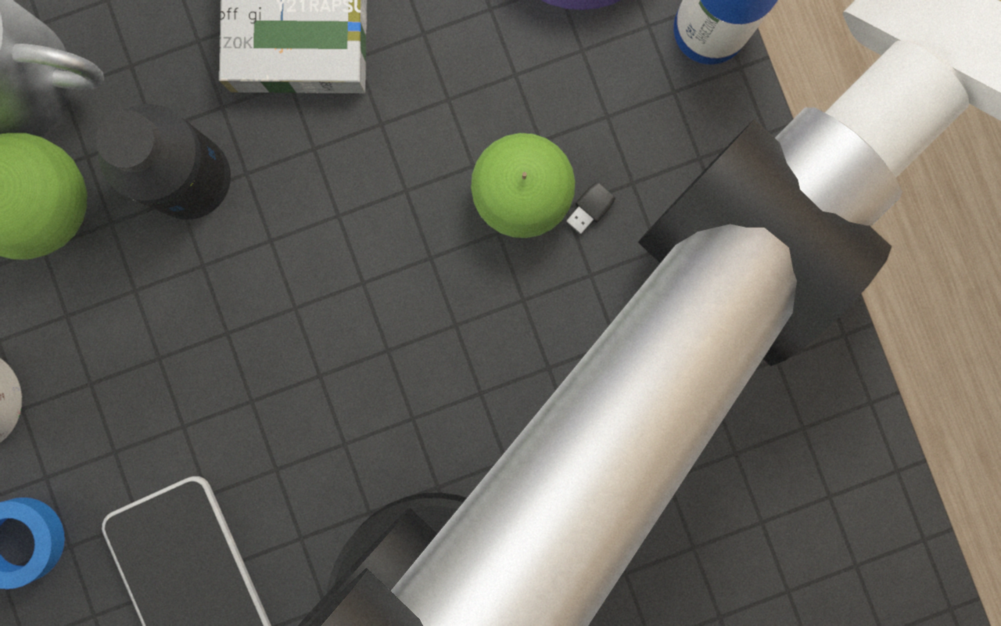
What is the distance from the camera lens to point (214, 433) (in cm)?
64.5

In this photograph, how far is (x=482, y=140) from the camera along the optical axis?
0.65m

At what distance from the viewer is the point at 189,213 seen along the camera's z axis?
0.63m

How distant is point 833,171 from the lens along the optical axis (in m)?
0.55

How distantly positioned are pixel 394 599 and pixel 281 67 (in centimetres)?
36.3

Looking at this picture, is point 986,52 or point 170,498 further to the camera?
point 170,498

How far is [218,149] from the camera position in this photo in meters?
0.64

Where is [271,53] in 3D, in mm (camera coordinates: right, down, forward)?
(-137, -155, 628)

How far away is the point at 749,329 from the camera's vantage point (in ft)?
1.68

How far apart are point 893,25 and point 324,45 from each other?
32.7 cm

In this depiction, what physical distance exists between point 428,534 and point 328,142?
26.8 centimetres

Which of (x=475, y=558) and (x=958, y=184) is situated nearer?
(x=475, y=558)

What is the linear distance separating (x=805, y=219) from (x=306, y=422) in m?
0.32

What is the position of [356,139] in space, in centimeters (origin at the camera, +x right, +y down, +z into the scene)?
(-8.9, -10.8, 65.4)

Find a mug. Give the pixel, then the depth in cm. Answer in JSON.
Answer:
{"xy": [32, 82], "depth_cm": 60.6}

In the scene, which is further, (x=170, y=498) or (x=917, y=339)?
(x=917, y=339)

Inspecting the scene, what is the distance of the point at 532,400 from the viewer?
0.65 m

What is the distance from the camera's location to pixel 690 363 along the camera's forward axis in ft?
1.58
